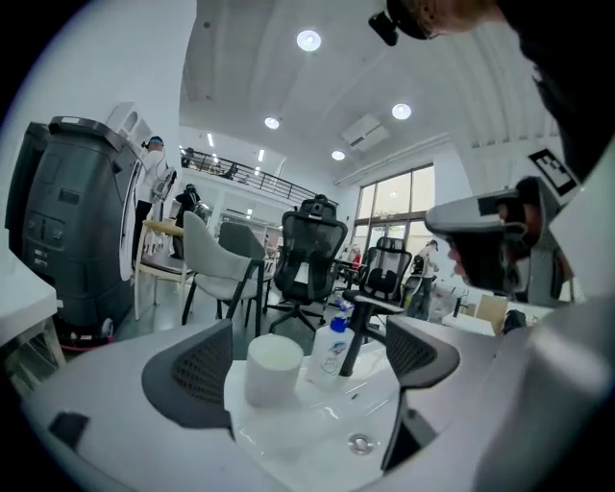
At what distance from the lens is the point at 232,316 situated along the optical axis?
0.630 metres

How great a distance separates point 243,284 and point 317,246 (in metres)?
0.629

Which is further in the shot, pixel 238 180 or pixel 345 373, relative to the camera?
pixel 238 180

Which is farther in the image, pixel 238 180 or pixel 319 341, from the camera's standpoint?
pixel 238 180

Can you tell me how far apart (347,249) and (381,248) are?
13.000 ft

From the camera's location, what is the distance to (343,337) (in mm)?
233

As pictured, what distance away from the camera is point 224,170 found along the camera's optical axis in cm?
512.5

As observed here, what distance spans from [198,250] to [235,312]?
3.162ft

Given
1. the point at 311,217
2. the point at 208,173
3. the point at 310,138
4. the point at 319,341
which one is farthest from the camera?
the point at 310,138

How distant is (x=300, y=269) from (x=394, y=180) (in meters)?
5.556

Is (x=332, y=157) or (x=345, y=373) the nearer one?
(x=345, y=373)

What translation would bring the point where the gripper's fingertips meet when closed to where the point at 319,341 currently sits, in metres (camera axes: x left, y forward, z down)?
(-0.011, 0.124, 0.116)

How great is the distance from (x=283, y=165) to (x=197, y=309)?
6.465m

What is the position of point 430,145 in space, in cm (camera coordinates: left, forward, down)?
(-352.4, 297.1, -296.7)

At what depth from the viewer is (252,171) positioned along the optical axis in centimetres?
569.9

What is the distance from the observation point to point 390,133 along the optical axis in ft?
11.972

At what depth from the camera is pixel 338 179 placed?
20.594 feet

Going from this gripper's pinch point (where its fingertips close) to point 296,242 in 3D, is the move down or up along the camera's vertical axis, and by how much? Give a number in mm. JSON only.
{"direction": "up", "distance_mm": 89}

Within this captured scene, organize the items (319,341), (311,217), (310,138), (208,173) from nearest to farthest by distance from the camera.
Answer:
(319,341) < (311,217) < (208,173) < (310,138)

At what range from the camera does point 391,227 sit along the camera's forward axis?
4533 mm

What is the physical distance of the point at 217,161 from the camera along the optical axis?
198.59 inches

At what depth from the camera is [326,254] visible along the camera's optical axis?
112.8cm

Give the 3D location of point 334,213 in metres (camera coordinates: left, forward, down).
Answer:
(-0.204, 1.117, -0.263)

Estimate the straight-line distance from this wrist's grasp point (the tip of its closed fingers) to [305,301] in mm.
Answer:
1056

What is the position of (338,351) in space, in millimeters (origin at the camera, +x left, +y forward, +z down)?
(-54, 226, 188)

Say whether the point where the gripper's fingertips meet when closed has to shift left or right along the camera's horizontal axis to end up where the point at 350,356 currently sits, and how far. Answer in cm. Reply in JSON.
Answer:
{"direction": "right", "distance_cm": 7.6}

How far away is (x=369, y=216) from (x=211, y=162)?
22.383 ft
